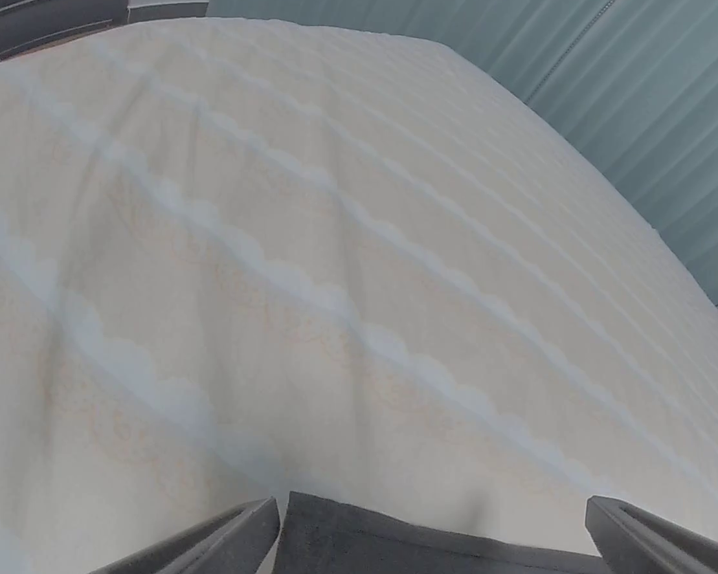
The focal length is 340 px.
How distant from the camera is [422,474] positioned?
4.89 inches

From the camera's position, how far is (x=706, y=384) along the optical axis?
32.7 cm

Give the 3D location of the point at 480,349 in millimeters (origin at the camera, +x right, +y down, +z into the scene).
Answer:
(70, 35, 182)

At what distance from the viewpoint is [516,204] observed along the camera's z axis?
33.6 centimetres

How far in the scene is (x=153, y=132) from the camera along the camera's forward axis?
0.641 ft

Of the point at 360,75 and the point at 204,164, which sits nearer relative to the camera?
the point at 204,164

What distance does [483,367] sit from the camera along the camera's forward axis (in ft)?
0.572

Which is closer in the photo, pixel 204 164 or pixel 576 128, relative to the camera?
pixel 204 164

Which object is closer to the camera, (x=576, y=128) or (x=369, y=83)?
(x=369, y=83)

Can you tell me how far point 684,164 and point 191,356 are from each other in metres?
1.570

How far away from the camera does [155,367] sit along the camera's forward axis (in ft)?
0.383

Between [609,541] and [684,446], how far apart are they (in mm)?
309

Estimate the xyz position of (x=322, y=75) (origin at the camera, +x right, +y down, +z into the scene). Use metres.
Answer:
(-0.048, -0.231, 0.349)

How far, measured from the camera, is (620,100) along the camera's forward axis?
92.4 cm

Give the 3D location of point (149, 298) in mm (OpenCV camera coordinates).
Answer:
(-87, 2, 133)

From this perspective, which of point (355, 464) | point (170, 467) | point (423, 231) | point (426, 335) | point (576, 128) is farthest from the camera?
point (576, 128)

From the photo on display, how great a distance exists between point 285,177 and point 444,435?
0.176 meters

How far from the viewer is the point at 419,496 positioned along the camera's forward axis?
0.387 ft

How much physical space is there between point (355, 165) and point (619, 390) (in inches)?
11.08

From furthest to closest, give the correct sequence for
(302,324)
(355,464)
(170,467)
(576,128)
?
(576,128) > (302,324) > (355,464) > (170,467)

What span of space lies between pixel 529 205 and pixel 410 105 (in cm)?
19.0

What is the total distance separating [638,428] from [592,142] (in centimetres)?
127.5

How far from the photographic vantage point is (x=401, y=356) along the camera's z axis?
0.159 meters
